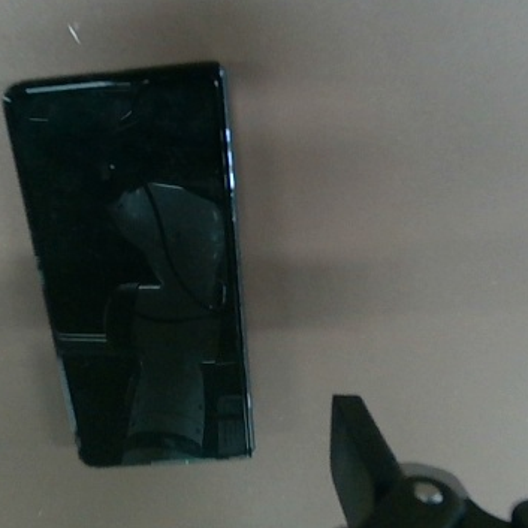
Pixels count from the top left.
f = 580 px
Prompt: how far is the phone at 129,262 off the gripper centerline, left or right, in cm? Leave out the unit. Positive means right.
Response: -1.4

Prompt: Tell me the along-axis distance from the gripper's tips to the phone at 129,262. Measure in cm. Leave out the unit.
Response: 3.7

